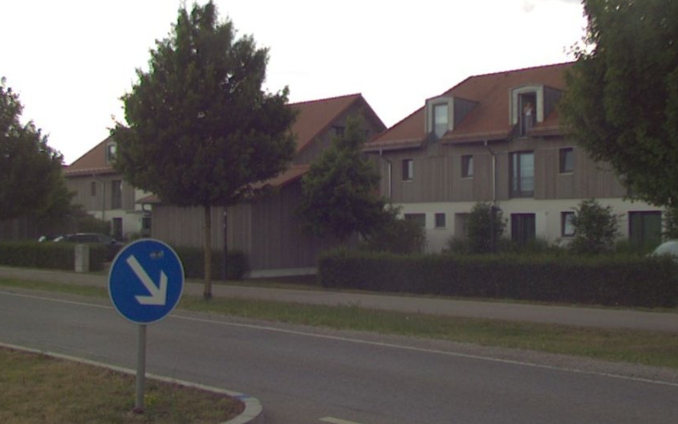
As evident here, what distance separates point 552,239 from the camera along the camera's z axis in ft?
122

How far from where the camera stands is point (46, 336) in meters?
10.8

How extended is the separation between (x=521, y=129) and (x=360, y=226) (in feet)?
40.1

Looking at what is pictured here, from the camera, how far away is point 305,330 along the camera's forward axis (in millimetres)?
12974

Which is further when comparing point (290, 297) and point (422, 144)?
point (422, 144)

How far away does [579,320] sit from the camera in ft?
53.9

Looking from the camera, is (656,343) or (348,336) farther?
(656,343)

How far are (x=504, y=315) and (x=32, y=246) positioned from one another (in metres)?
27.7

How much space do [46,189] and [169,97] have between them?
9.60 metres

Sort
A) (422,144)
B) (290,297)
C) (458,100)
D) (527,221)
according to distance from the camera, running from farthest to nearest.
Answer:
(458,100)
(422,144)
(527,221)
(290,297)

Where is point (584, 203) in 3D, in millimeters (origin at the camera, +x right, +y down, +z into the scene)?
(11001, -382, 36059)

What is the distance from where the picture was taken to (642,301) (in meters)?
18.4

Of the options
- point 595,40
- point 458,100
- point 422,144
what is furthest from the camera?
point 458,100

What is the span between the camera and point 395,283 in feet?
75.6

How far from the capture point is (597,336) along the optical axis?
553 inches

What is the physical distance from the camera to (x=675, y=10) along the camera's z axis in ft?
34.2

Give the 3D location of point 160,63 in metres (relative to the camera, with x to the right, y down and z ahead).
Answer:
(-4.46, -3.60, 19.82)

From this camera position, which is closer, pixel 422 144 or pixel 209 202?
pixel 209 202

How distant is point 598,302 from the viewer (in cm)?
1908

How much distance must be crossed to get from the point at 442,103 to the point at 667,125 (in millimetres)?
30241

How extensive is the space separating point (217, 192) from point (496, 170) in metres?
23.4

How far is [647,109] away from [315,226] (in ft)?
59.7

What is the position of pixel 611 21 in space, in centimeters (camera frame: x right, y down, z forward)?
(351, -240, 1035)
